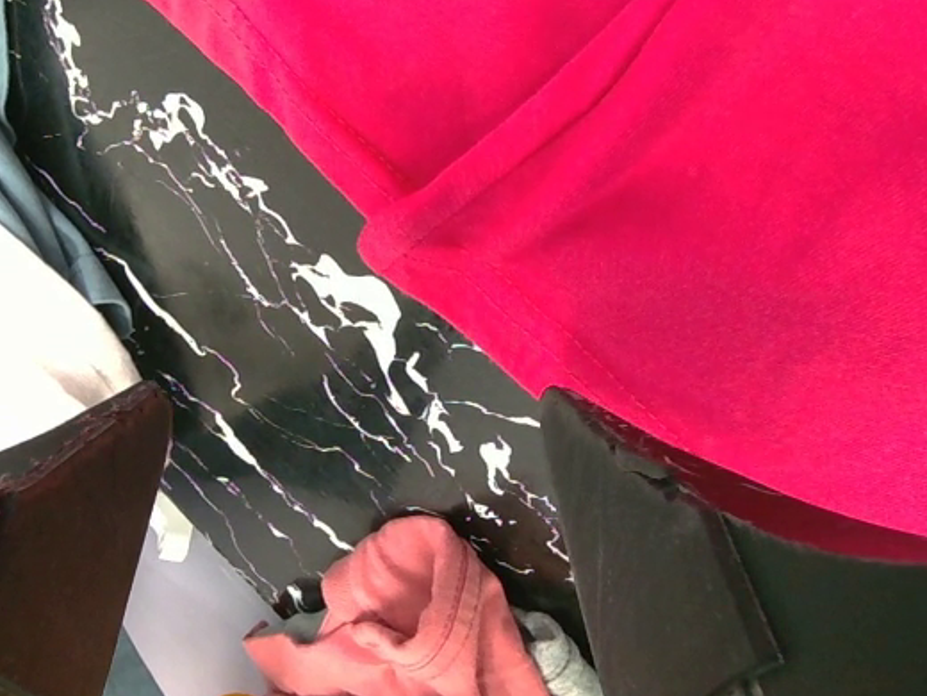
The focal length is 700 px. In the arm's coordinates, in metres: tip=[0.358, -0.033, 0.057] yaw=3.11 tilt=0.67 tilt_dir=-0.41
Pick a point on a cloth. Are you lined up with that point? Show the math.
Cloth: pixel (418, 652)
Spot straight below the gripper: (438, 323)
Gap right in the image: about 0.015 m (measured parallel to the ground, though from here the point appears left of the landing spot)
Gap up in the image: about -0.106 m
Image right, in the arm's axes = (cos(yaw), sin(yaw)) = (cos(3.11), sin(3.11)) = (-1.000, 0.032)
Image up, in the arm's axes = (-sin(yaw), cos(yaw)) = (-0.032, -1.000)
Move = gap right * image right + gap up * image up = 0.015 * (-1.000, 0.032) + (-0.106) * (-0.032, -1.000) = (-0.012, 0.106) m
Target = tip + move = (0.358, -0.033) + (-0.012, 0.106) = (0.346, 0.073) m
Distance to move = sqrt((-0.012)^2 + 0.106^2) = 0.107 m
Lined up (within 0.02 m)? 0.107 >= 0.02, so no
